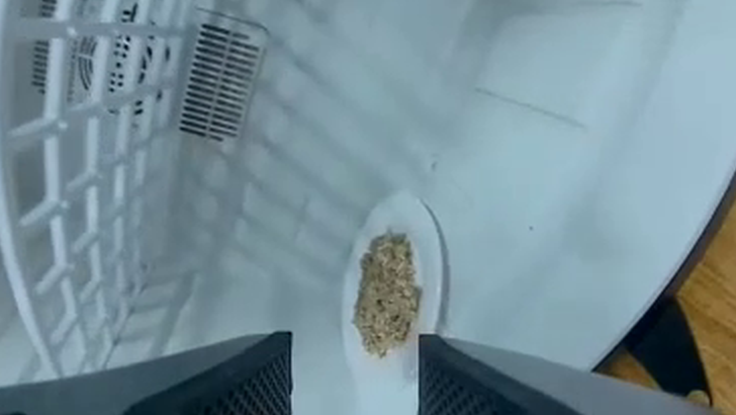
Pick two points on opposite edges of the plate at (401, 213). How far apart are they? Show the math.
Real size: about 14.3 cm
Edge pixels: (393, 195), (393, 375)
Apparent size = 375 - 195 = 180 px
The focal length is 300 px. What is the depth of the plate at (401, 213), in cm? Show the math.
Depth = focal length * real size / apparent size = 300 * 14.3 / 180 = 23.8 cm
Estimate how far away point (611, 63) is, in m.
0.11
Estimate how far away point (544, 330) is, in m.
0.12
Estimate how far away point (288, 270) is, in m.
0.31
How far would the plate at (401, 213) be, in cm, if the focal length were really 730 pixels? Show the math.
Depth = focal length * real size / apparent size = 730 * 14.3 / 180 = 58.0 cm
